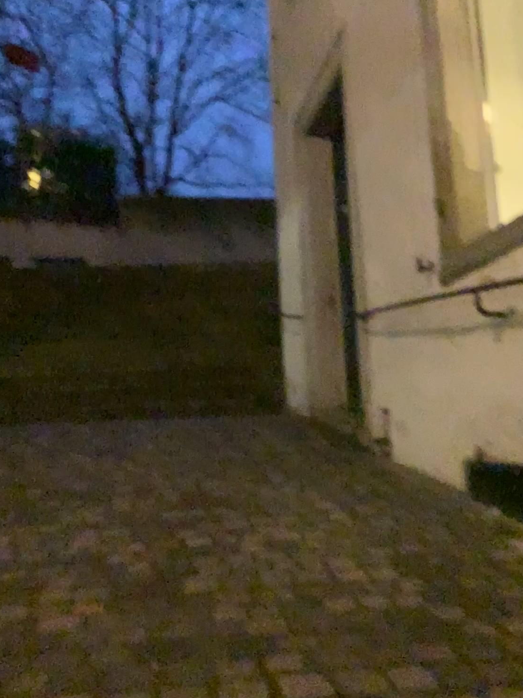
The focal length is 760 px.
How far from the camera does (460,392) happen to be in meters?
3.20

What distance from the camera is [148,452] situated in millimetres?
4519

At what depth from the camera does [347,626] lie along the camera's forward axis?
179 centimetres

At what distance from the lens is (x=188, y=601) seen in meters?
2.00

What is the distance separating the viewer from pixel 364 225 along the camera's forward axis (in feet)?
14.4

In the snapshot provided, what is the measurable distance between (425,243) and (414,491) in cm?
119

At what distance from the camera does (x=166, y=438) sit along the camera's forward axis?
4983 millimetres

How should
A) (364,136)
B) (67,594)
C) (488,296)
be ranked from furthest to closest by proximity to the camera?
(364,136)
(488,296)
(67,594)

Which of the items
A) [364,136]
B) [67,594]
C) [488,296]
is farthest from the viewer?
[364,136]

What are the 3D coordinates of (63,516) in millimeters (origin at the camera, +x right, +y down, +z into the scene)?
(-767, 648, 2981)

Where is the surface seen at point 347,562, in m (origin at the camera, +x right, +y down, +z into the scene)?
(0.25, 0.63, 2.28)

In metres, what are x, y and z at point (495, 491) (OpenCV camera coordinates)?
(0.89, 0.54, 2.89)

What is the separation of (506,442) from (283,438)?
2.22 m

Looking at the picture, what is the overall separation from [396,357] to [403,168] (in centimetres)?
98

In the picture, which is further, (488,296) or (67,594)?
(488,296)

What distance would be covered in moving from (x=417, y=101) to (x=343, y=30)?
4.77 feet

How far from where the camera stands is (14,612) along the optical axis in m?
1.98

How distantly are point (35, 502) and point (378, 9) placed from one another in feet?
10.0

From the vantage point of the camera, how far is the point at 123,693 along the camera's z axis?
149cm

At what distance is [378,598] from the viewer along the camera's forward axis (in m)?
1.97

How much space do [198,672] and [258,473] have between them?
2193 millimetres
